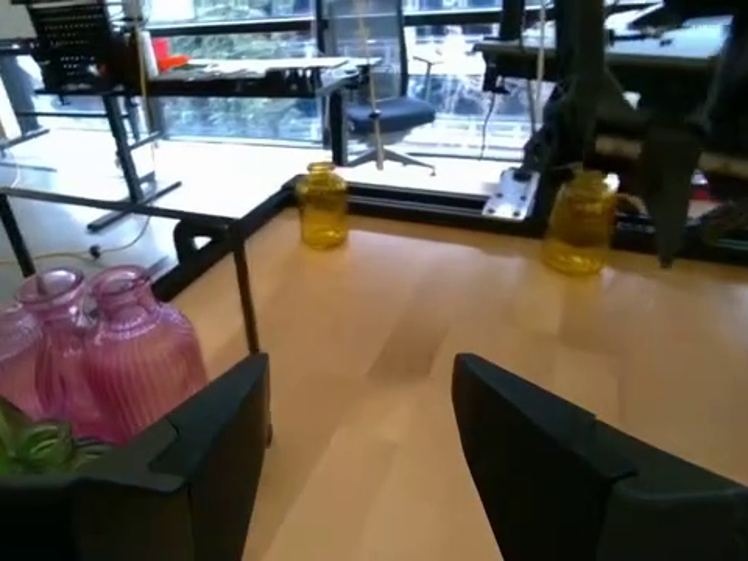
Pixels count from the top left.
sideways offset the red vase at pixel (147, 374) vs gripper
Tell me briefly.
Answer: 9.7 cm to the left.
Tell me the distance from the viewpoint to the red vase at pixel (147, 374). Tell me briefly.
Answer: 26.1 cm, roughly.
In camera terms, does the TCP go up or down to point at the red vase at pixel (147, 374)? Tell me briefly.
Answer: Go down.
